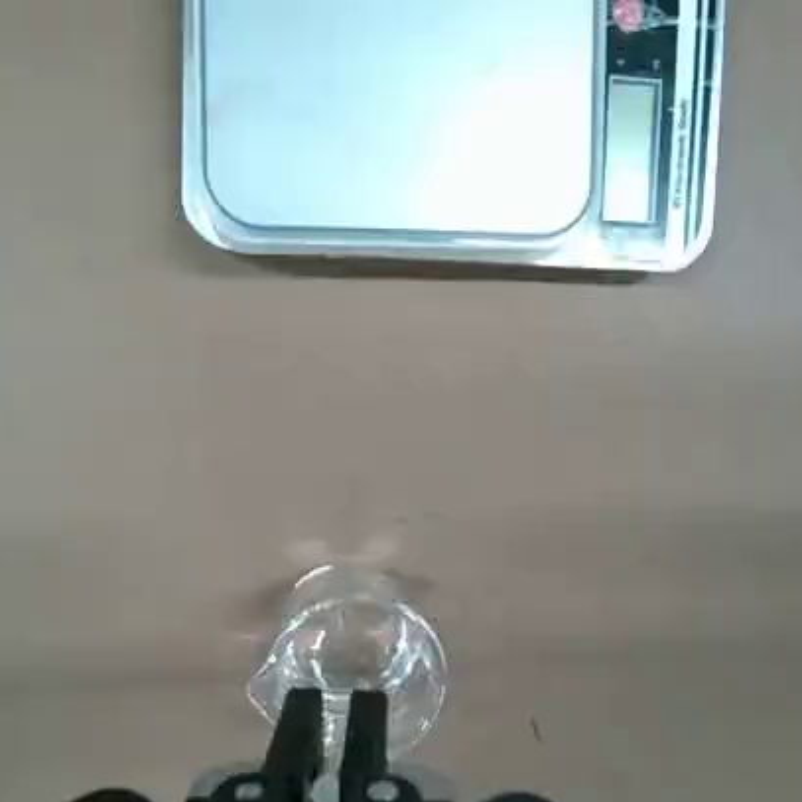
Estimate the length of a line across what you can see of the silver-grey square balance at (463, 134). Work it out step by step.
Actual span ≈ 20.1 cm
Edge pixels: (184, 134), (718, 134)
Apparent span = 718 - 184 = 534 px
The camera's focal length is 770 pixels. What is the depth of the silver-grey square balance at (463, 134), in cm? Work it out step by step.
Depth = focal length × actual span / apparent span = 770 × 20.1 / 534 = 29.0 cm
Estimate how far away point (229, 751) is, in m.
0.32
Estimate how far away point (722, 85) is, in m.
0.31
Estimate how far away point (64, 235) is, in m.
0.29
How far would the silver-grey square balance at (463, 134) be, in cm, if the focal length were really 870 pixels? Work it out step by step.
Depth = focal length × actual span / apparent span = 870 × 20.1 / 534 = 32.7 cm
